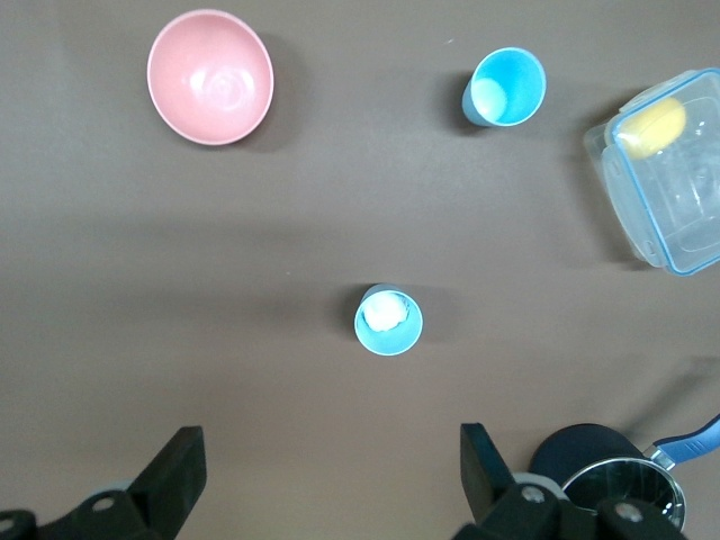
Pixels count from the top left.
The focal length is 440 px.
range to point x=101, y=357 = 57.6 centimeters
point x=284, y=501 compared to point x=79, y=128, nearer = point x=79, y=128
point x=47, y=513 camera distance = 62.1 centimeters
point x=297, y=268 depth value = 55.7 centimeters
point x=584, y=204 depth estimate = 54.6 centimeters
